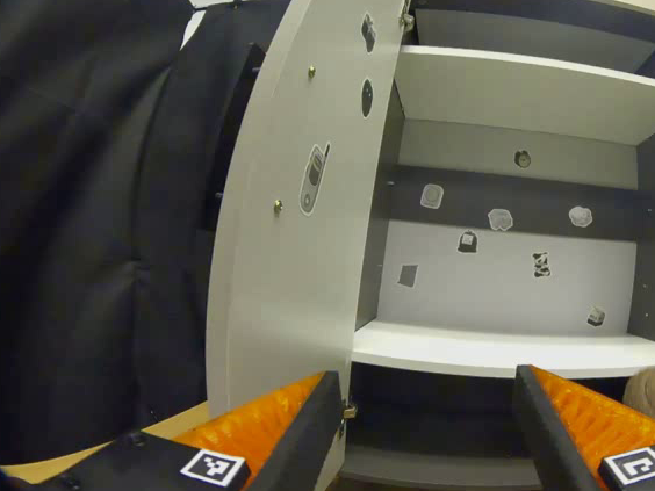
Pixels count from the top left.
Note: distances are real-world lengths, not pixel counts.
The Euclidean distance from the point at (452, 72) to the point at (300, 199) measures 41.7 centimeters.
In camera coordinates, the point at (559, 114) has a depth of 53.7 centimeters.
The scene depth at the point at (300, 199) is 24.8 centimeters.
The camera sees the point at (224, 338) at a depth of 18.0 centimeters.
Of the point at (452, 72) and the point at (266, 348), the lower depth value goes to the point at (266, 348).
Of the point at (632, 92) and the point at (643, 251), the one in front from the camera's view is the point at (632, 92).
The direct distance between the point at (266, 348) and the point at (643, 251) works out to 71.6 centimeters.
